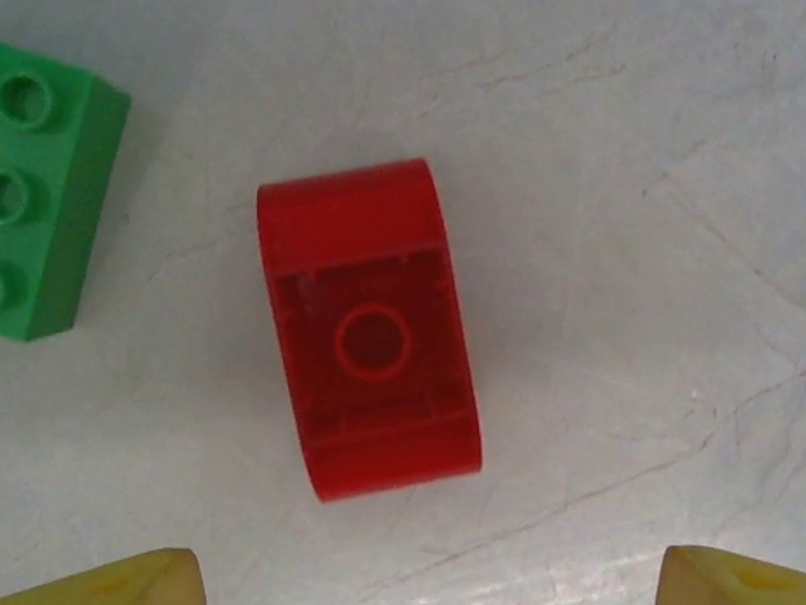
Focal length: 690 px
So in this frame, is the gripper off to the right or the left of the red lego @ (x=354, y=245)?
1. left
2. right
2. right
After a forward step of 100 mm, would the gripper's fingertips sit beyond the red lego @ (x=354, y=245)?
1. No
2. Yes
2. Yes
If the gripper has to reach the red lego @ (x=354, y=245), which way should it move vertically in the image, up or down?
1. down
2. up
2. up
